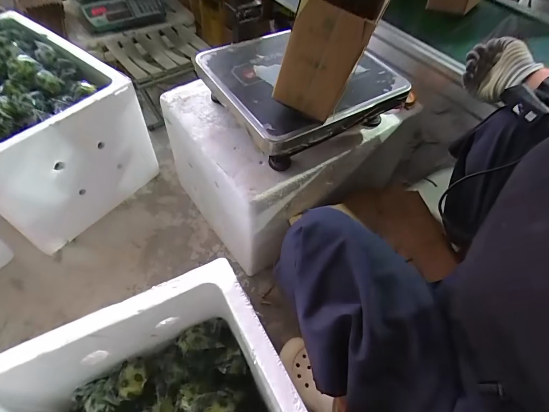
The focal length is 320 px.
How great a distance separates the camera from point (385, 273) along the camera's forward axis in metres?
0.399

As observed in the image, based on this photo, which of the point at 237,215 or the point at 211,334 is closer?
the point at 211,334

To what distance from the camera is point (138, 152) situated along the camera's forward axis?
892mm

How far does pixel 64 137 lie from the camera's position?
67.7 cm

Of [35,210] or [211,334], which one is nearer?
[211,334]

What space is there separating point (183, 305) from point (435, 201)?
0.841 meters

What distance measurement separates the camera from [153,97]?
1.218 meters

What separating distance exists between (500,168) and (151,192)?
862 mm

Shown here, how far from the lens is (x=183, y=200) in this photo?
0.977 metres

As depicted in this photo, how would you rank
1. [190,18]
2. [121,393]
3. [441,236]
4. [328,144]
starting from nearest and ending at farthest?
1. [121,393]
2. [328,144]
3. [441,236]
4. [190,18]

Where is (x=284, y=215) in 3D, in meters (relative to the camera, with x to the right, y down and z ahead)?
(0.021, 0.021, 0.684)

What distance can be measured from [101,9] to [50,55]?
66.2 centimetres

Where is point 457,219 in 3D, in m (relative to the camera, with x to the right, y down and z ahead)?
(0.326, 0.025, 0.579)

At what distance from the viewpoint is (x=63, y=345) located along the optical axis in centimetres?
41.1

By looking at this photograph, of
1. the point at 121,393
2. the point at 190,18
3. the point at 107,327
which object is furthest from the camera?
the point at 190,18

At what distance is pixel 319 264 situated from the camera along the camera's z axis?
1.377 feet

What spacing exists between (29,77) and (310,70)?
27.00 inches

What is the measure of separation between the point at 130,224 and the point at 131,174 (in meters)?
0.140

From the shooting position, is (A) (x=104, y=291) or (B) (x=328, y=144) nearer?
(B) (x=328, y=144)

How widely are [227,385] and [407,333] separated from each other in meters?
0.341

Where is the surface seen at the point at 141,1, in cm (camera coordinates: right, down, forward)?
(-57.6, -88.6, 140.7)

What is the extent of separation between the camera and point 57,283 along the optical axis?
0.753m

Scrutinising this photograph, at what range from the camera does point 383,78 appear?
0.661 meters
